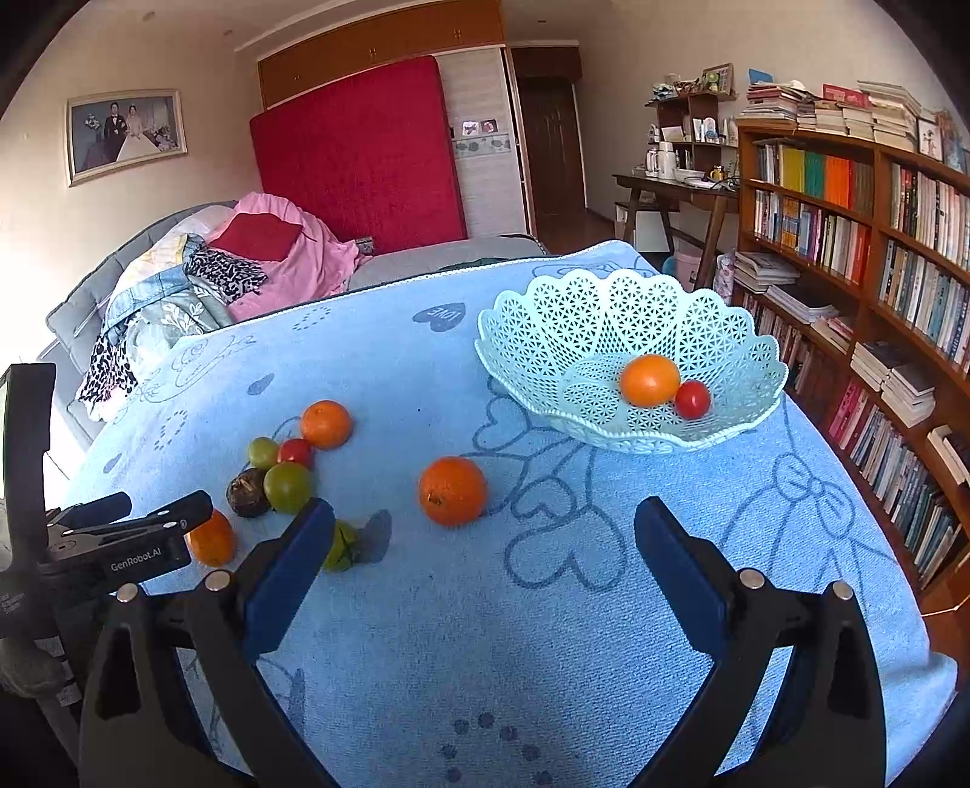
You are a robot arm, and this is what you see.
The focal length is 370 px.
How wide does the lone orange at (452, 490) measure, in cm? 3.7 cm
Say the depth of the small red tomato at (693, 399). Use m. 0.216 m
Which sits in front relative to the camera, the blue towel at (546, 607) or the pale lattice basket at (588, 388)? the blue towel
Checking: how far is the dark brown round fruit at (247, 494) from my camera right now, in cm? 21.1 cm
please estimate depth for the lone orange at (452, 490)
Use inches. 7.3 in
